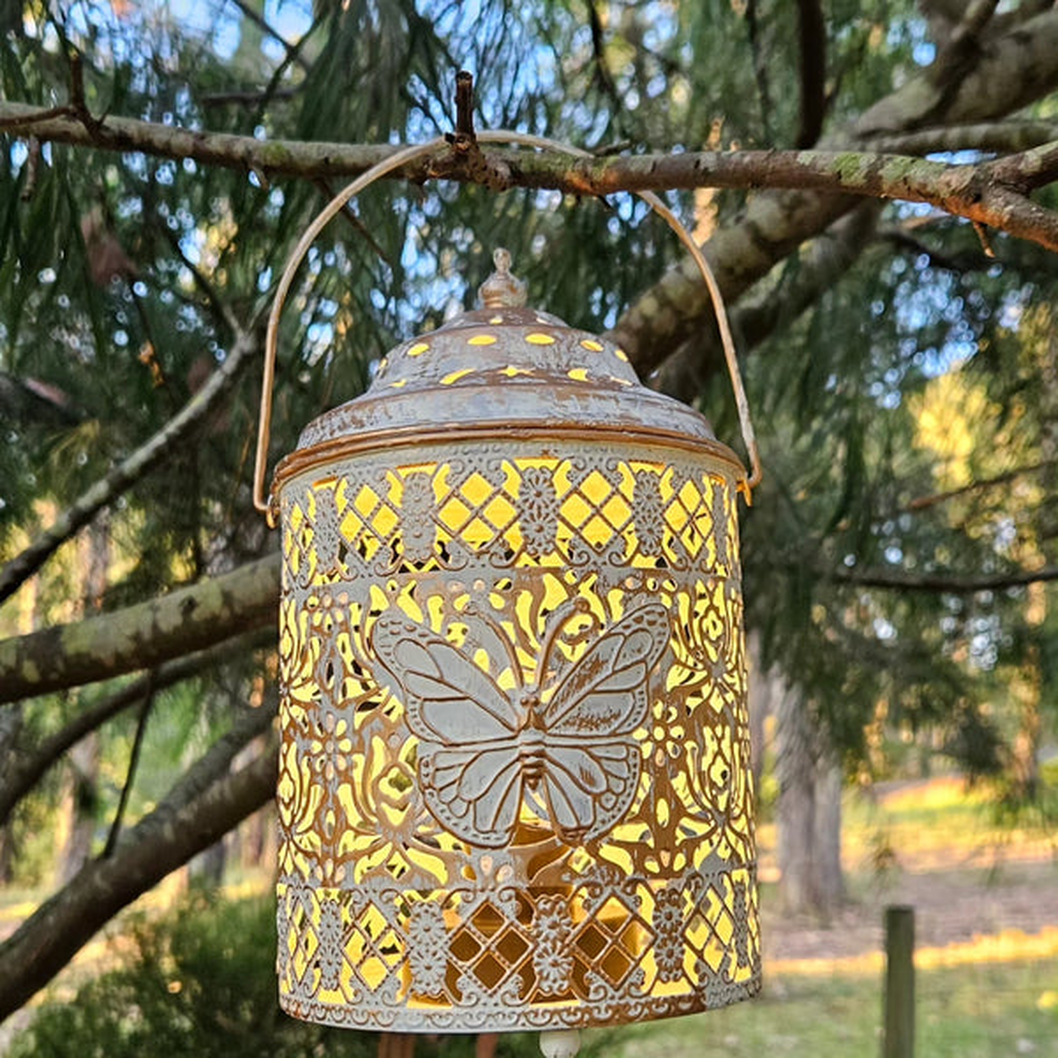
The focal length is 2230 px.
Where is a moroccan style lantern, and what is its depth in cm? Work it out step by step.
Location: (514, 695)
Edges: (499, 251), (514, 1027)
Apparent span = √((514 − 499)² + (1027 − 251)²) = 776 px
Real span ≈ 20.5 cm
Depth = focal length × real span ÷ apparent span = 2230 × 20.5 ÷ 776 = 58.9 cm
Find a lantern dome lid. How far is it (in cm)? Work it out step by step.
Location: (501, 385)
Edges: (304, 431), (699, 413)
Apparent span = √((699 − 304)² + (431 − 413)²) = 395 px
Real span ≈ 10.8 cm
Depth = focal length × real span ÷ apparent span = 2230 × 10.8 ÷ 395 = 61.0 cm
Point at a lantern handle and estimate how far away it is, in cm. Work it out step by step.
Location: (413, 157)
Edges: (275, 288), (723, 305)
Apparent span = √((723 − 275)² + (305 − 288)²) = 448 px
Real span ≈ 13.2 cm
Depth = focal length × real span ÷ apparent span = 2230 × 13.2 ÷ 448 = 65.7 cm
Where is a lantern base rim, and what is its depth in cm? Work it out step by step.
Location: (519, 1016)
Edges: (286, 1013), (759, 991)
Apparent span = √((759 − 286)² + (1013 − 991)²) = 474 px
Real span ≈ 12.1 cm
Depth = focal length × real span ÷ apparent span = 2230 × 12.1 ÷ 474 = 56.9 cm
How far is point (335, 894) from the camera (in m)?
0.592
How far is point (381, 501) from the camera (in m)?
0.597
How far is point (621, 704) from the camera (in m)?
0.581
